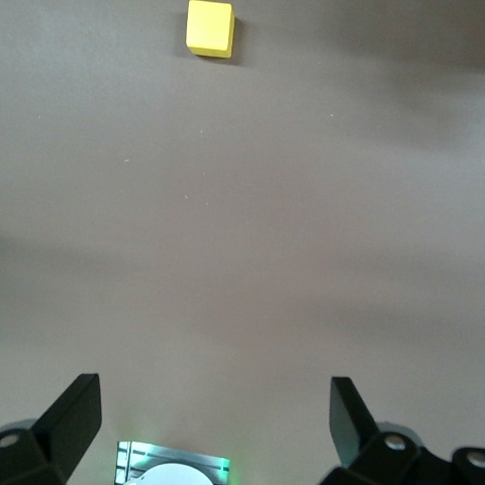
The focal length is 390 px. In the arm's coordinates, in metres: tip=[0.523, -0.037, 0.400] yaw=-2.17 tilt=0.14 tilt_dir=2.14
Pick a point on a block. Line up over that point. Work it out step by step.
Block: at (209, 20)
Going straight down, the gripper lands at: (250, 217)
Offset right in the image ≈ -0.044 m
Offset up in the image ≈ 0.240 m
Image right, in the arm's axes = (cos(yaw), sin(yaw)) = (cos(-2.17), sin(-2.17)) = (-0.564, -0.826)
Image up, in the arm's axes = (-sin(yaw), cos(yaw)) = (0.826, -0.564)
Move = offset right * image right + offset up * image up = -0.044 * (-0.564, -0.826) + 0.240 * (0.826, -0.564) = (0.223, -0.099) m
Target = tip + move = (0.523, -0.037) + (0.223, -0.099) = (0.746, -0.136) m
Distance to move = sqrt(0.223^2 + (-0.099)^2) = 0.244 m
Lined up already (within 0.02 m)? 0.244 >= 0.02, so no
